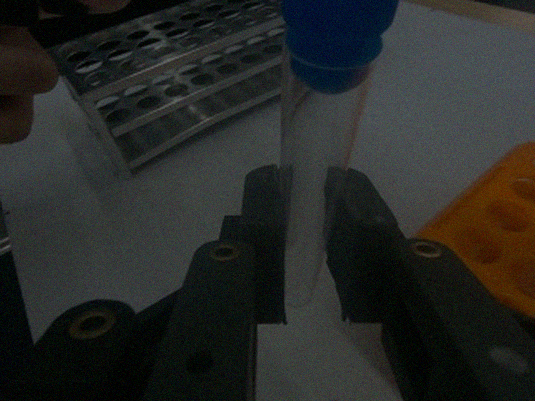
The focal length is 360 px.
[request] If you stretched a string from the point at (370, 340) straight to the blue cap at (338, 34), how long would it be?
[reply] About 0.161 meters apart.
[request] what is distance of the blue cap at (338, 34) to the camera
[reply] Its depth is about 0.043 meters.
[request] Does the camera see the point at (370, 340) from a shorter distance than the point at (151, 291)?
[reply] Yep
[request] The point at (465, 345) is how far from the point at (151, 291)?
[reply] It's about 0.188 meters.
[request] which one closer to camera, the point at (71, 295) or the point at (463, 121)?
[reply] The nearer one is the point at (71, 295).
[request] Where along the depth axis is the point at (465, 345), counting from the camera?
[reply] About 0.049 meters from the camera.
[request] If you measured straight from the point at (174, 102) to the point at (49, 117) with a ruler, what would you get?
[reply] 0.177 meters
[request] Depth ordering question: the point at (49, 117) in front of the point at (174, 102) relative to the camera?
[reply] Nope
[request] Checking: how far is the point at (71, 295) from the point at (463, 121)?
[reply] Estimated: 0.300 meters.
